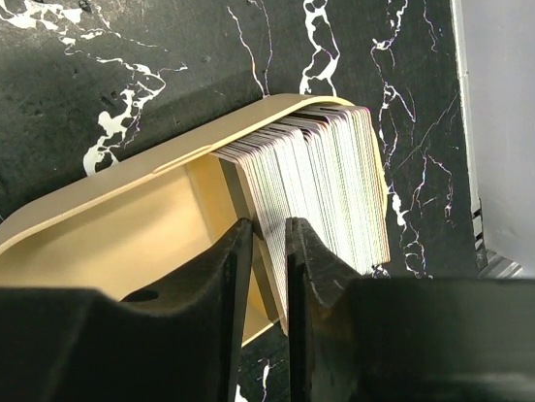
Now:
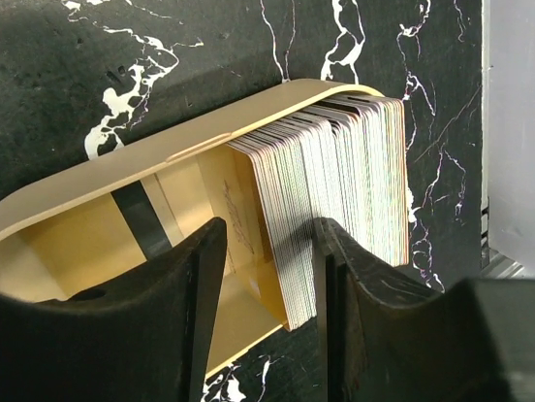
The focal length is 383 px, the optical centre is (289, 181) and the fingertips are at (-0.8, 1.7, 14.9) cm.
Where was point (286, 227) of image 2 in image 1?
[268, 227]
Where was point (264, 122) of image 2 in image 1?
[242, 134]
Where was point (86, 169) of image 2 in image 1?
[86, 183]
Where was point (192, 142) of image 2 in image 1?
[179, 154]
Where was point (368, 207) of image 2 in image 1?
[345, 208]
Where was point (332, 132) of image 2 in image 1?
[304, 139]
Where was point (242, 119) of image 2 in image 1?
[223, 132]
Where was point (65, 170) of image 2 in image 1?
[66, 186]
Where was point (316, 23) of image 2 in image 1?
[292, 43]
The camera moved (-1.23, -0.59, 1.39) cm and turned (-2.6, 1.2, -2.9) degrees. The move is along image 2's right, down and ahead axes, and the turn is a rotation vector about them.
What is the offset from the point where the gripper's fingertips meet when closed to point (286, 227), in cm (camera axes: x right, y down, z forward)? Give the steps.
Match in image 1: (268, 227)
Lens distortion: small
With the camera's turn undone = (268, 227) rotated by (2.6, -1.2, 2.9) degrees = (258, 208)
Disparity in x = 258 - 286 = -28 px
Pixels from centre = 258 - 289 = -31 px
Depth = (focal length × move right - pixels from centre × move ahead) / disparity = (383 × (-1.23) - (-31) × 1.39) / (-28) = (-471.09 - (-43.09)) / (-28) = -428 / (-28) = 15.3 cm
Right of the camera = (x - centre x) × depth / focal length = (286 - 289) × 15.3 / 383 = -0.1 cm
Down from the camera = (y - centre y) × depth / focal length = (227 - 181) × 15.3 / 383 = 1.8 cm
From the fingertips = (right, down, depth) - fingertips = (-0.1, 1.8, 15.3) - (-0.8, 1.7, 14.9) = (0.7, 0.1, 0.4) cm
If I closed now, would that point be between the fingertips? yes
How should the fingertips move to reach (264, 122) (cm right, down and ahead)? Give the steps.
Match in image 1: (242, 134)
Lens distortion: small
With the camera's turn undone = (242, 134) rotated by (2.6, -1.2, 2.9) degrees = (236, 114)
Disparity in x = 236 - 264 = -28 px
Pixels from centre = 236 - 289 = -53 px
Depth = (focal length × move right - pixels from centre × move ahead) / disparity = (383 × (-1.23) - (-53) × 1.39) / (-28) = (-471.09 - (-73.67)) / (-28) = -397.42 / (-28) = 14.2 cm
Right of the camera = (x - centre x) × depth / focal length = (264 - 289) × 14.2 / 383 = -0.9 cm
Down from the camera = (y - centre y) × depth / focal length = (122 - 181) × 14.2 / 383 = -2.2 cm
From the fingertips = (right, down, depth) - fingertips = (-0.9, -2.2, 14.2) - (-0.8, 1.7, 14.9) = (-0.1, -3.9, -0.7) cm
If I closed now, would that point be between the fingertips? no
